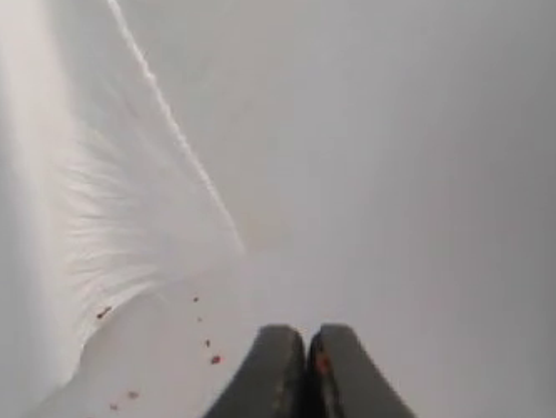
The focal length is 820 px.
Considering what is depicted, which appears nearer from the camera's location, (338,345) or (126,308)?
(338,345)

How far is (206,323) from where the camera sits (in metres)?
0.79

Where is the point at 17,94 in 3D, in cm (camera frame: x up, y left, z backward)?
(9.7, 22.0, -70.1)

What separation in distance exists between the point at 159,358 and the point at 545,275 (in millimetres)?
384

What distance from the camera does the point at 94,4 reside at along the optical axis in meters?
0.72

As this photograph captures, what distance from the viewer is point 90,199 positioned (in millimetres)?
740

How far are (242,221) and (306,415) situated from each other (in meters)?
0.67

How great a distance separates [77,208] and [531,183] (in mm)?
425

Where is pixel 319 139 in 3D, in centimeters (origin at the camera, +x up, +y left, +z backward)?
(6.5, -3.9, -76.5)

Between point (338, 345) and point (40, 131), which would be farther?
point (40, 131)

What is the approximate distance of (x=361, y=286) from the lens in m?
0.80

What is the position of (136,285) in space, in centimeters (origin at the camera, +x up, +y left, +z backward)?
(-7.1, 13.2, -76.9)

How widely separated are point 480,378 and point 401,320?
10.3 centimetres

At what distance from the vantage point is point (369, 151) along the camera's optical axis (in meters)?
0.77

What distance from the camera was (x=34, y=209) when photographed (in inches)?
28.37

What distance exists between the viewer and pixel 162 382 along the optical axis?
2.619ft

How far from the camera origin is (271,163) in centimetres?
76.6

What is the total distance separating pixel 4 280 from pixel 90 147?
0.14 m

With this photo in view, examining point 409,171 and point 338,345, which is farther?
point 409,171

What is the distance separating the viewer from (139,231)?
0.76 meters

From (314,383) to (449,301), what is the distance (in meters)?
0.73
